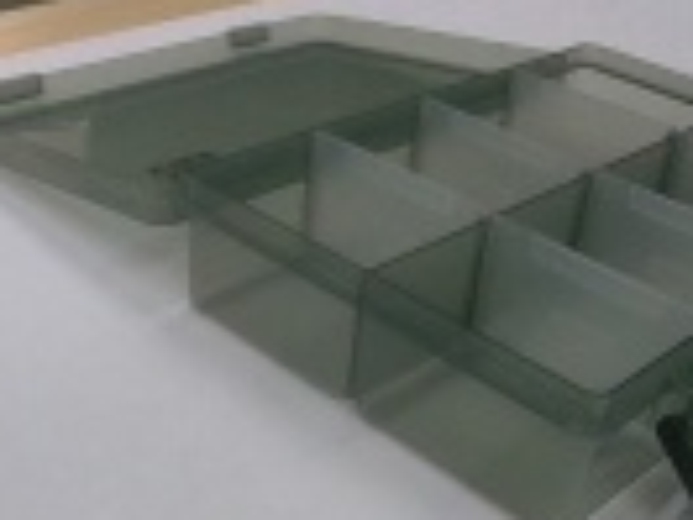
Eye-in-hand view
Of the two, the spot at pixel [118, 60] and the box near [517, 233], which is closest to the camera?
the box near [517, 233]
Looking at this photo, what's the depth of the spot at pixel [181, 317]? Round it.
12 inches
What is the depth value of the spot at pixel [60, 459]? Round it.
10 inches
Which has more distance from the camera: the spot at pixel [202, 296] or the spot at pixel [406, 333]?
the spot at pixel [202, 296]
